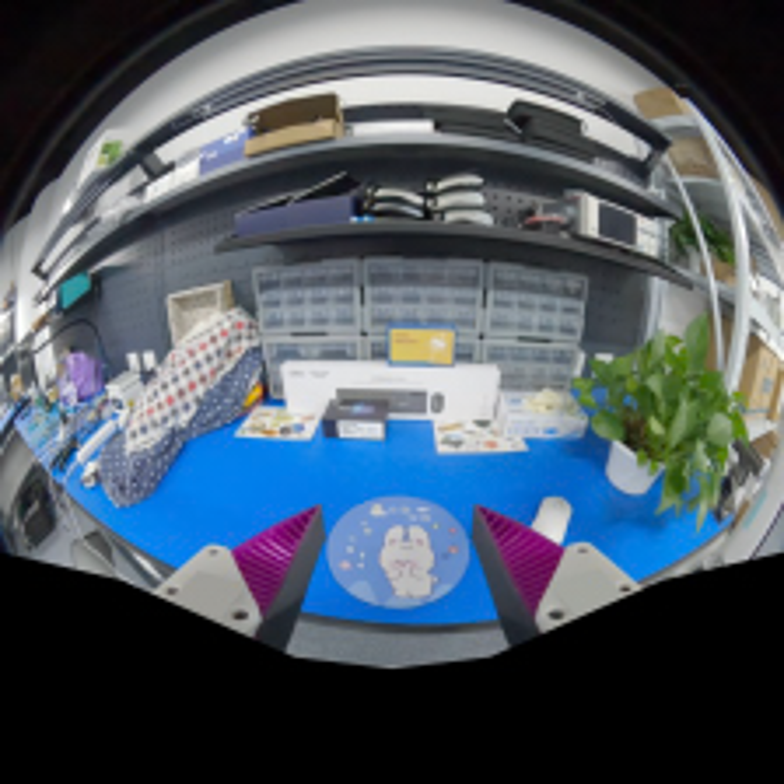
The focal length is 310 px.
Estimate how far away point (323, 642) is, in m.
0.820
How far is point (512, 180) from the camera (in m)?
0.657
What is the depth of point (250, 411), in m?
0.797
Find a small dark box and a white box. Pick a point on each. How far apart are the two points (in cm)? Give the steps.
Small dark box: at (341, 418), depth ~ 66.8 cm
White box: at (309, 386), depth ~ 74.2 cm
Gap in the image plane ~ 11.6 cm
Depth gap = 74.2 - 66.8 = 7.4 cm
Distance = sqrt(gap in the image plane**2 + depth gap**2) = sqrt(11.6**2 + 7.4**2) = 13.8 cm
